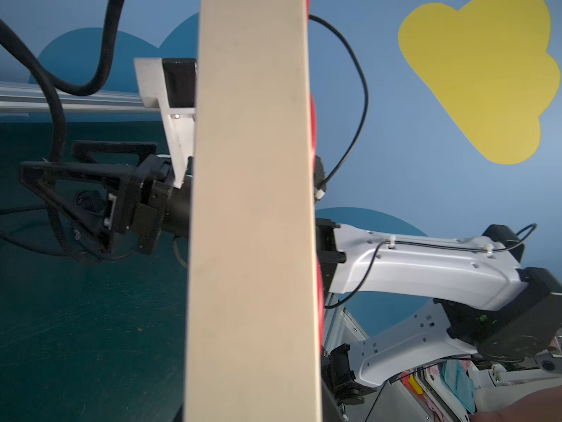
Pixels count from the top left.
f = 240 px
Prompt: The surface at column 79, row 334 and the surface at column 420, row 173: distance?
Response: roughly 71.7 cm

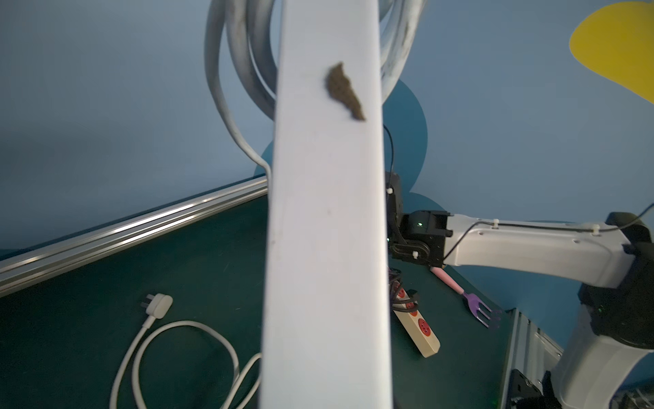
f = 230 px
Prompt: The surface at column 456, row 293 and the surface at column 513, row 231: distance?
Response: roughly 43.1 cm

